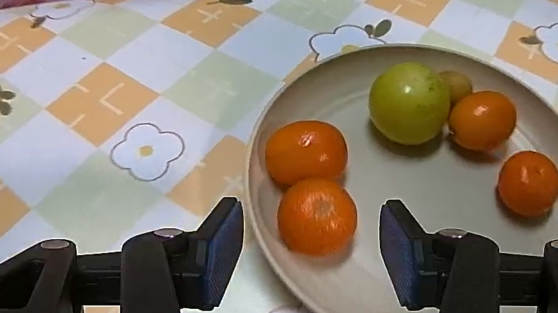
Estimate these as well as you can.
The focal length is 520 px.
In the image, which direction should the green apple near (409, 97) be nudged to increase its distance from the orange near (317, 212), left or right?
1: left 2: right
2
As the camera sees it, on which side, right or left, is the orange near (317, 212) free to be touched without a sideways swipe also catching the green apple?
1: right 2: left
2
